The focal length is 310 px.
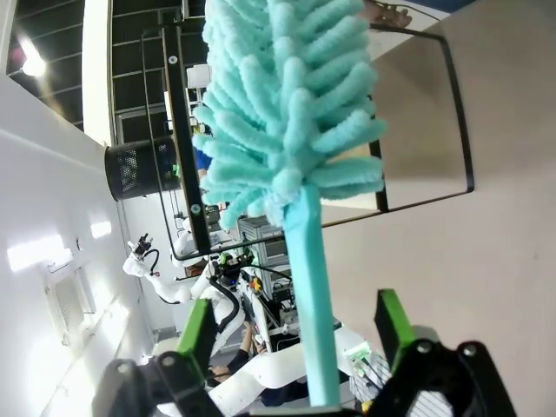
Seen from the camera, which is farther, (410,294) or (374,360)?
(374,360)

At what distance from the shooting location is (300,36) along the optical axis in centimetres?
13.3

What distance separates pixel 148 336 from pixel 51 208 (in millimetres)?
3453

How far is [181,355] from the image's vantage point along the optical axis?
0.107 meters

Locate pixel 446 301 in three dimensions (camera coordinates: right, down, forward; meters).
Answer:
(0.263, 0.135, 0.429)

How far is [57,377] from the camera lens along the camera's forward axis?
1.869m

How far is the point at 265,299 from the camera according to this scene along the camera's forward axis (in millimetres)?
2560

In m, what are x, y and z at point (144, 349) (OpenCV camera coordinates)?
(-2.295, 2.307, 4.688)

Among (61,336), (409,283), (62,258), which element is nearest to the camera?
(409,283)

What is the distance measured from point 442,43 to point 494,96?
0.108 meters

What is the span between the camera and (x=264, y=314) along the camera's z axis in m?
2.511

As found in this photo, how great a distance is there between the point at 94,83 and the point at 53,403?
504.4 cm

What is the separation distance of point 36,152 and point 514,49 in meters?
3.401

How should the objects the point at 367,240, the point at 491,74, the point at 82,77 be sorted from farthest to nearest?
the point at 82,77
the point at 367,240
the point at 491,74

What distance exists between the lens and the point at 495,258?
1.076 feet

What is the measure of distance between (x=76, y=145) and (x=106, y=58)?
2.142m

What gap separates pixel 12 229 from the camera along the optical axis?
1.814 metres

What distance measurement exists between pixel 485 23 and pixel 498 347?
0.415 metres

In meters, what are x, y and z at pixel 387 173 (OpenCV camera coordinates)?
(0.192, -0.073, 0.522)

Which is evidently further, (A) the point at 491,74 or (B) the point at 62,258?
(B) the point at 62,258

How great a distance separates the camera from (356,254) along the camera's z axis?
687 mm

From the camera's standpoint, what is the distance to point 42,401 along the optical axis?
1.510 m

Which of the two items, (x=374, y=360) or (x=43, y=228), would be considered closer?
(x=374, y=360)
